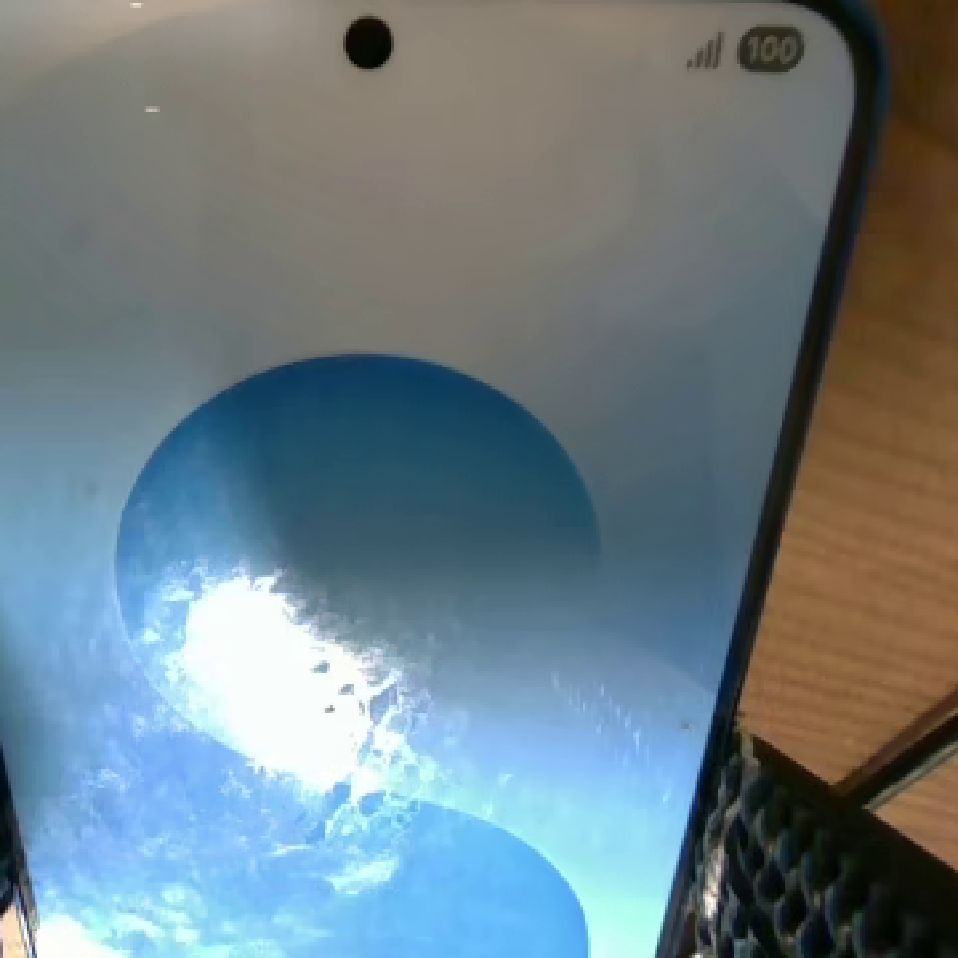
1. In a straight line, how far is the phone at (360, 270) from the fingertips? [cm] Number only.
5.7
